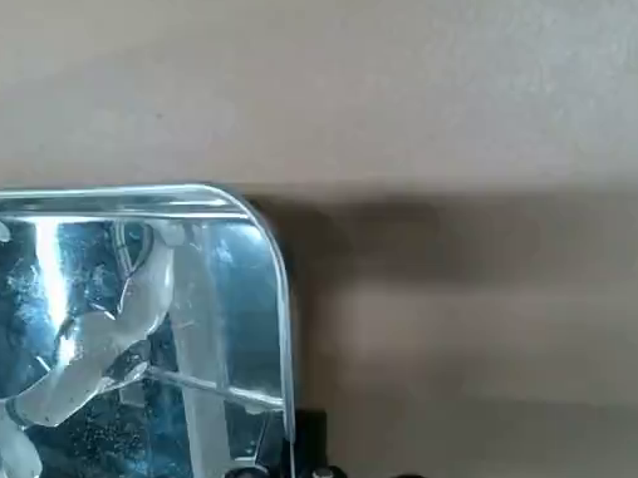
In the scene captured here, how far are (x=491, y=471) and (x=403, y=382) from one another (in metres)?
0.04

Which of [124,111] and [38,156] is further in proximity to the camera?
[38,156]

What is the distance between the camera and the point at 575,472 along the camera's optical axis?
0.15 m

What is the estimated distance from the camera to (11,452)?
0.24 m

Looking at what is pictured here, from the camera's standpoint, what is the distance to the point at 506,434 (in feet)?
0.50

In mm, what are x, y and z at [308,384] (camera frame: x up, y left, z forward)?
(-54, 4, 179)

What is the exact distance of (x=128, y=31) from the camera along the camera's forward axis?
0.18m

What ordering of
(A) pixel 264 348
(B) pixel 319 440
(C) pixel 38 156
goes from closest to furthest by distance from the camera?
(B) pixel 319 440 → (A) pixel 264 348 → (C) pixel 38 156

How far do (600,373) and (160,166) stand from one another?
16.7 centimetres

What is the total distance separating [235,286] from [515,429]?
105mm

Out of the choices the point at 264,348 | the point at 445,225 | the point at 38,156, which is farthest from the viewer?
the point at 38,156

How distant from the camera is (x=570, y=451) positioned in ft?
0.48

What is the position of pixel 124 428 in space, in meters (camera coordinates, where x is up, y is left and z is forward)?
(-0.082, 0.084, 0.207)

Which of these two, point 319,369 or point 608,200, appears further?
point 319,369

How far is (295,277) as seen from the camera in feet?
0.56

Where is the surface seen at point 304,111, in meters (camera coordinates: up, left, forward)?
(0.042, 0.005, 0.162)

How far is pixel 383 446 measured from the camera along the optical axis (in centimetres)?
17.1

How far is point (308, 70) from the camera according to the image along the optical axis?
15.9cm

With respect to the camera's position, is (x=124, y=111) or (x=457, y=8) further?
(x=124, y=111)

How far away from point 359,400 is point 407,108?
0.10 metres

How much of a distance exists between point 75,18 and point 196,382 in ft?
0.49

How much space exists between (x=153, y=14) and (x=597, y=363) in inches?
7.39

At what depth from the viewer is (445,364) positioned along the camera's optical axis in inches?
6.19
